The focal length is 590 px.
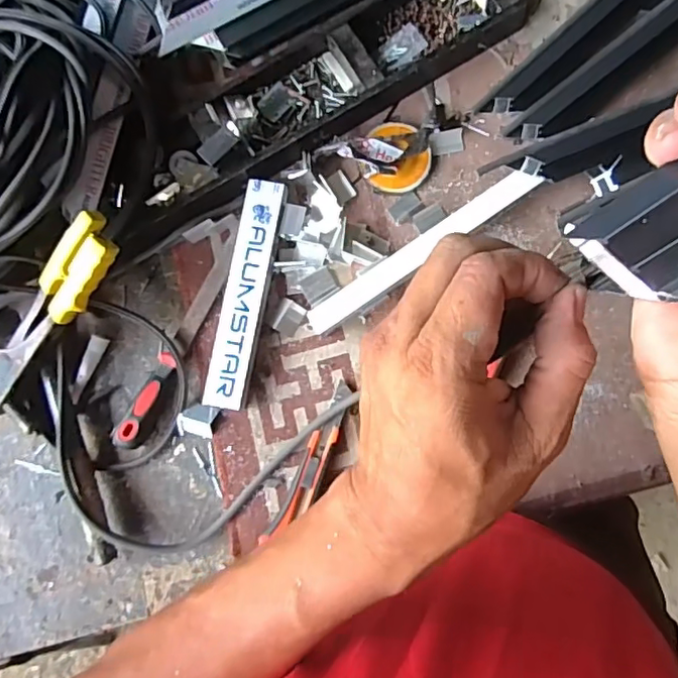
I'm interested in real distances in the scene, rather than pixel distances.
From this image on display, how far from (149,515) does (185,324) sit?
7.89 inches

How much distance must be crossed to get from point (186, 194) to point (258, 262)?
0.115 metres

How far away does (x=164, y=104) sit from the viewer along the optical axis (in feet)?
2.137

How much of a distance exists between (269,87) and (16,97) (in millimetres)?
246

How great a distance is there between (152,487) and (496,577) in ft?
1.380

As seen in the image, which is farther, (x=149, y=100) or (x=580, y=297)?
(x=149, y=100)

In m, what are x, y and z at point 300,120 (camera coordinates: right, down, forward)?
(-0.042, -0.248, 0.667)

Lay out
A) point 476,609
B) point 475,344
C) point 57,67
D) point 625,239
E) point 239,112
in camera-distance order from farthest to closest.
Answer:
point 239,112, point 57,67, point 476,609, point 475,344, point 625,239

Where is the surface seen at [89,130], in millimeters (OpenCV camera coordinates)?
(-244, -207, 604)

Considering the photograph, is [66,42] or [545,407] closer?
[545,407]

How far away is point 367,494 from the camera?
25.1cm

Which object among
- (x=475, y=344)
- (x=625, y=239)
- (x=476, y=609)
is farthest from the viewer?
(x=476, y=609)

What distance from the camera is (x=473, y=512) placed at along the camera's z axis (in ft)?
0.742

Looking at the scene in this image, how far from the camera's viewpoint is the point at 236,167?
2.103 ft

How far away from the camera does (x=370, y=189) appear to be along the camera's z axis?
25.67 inches

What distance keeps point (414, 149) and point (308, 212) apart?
133 mm

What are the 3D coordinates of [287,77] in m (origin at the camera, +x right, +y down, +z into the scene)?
(-0.058, -0.299, 0.670)

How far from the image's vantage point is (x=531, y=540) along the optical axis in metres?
0.414

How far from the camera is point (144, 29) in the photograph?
2.158 ft

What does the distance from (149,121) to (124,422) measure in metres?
0.314

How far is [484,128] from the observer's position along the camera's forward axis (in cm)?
63.3

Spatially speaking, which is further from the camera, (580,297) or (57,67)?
(57,67)

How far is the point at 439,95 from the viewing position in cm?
64.7
